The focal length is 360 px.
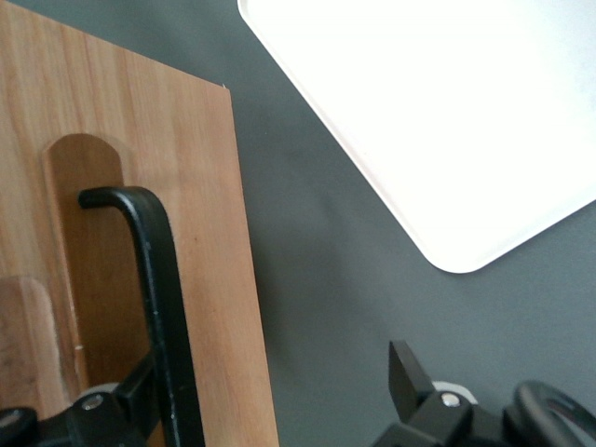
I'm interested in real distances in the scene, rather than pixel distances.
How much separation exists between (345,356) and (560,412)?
1.010 feet

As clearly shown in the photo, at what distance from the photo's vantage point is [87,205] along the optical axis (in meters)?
0.131

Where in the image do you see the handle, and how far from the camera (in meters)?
(164, 298), 0.117 meters

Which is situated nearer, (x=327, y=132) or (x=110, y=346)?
(x=110, y=346)

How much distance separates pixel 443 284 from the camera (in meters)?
0.342

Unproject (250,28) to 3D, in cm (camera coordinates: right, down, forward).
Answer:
(-5.9, -22.0, 40.0)

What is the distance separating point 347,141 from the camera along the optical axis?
364 millimetres

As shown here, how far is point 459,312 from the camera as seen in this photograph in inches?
13.32

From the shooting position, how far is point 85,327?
0.129m

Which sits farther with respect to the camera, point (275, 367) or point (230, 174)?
point (275, 367)

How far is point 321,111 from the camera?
0.373 meters

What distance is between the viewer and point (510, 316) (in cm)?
32.0

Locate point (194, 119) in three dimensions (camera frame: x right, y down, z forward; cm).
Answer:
(-6.4, -6.1, 21.1)

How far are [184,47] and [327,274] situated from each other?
0.328m

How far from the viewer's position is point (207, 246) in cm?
20.5

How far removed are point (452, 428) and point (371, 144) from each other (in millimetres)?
301

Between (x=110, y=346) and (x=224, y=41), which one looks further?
(x=224, y=41)

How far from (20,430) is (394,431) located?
90mm
